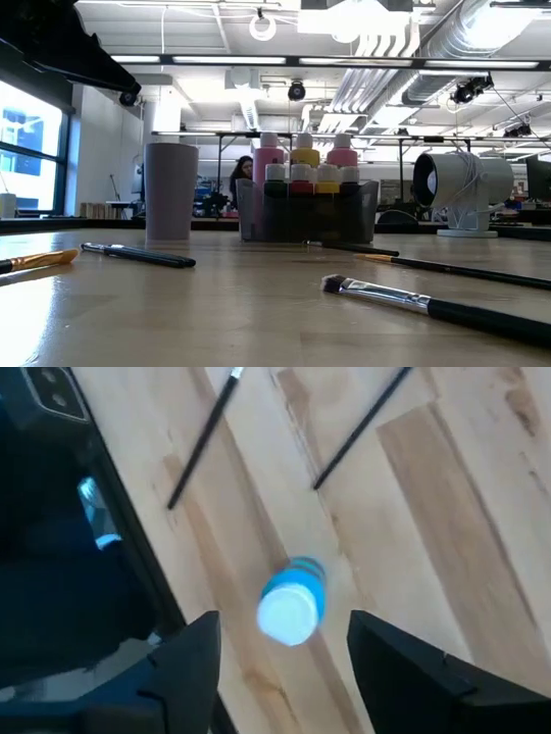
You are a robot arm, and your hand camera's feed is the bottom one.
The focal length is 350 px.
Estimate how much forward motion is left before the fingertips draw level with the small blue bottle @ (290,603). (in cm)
4.6cm.
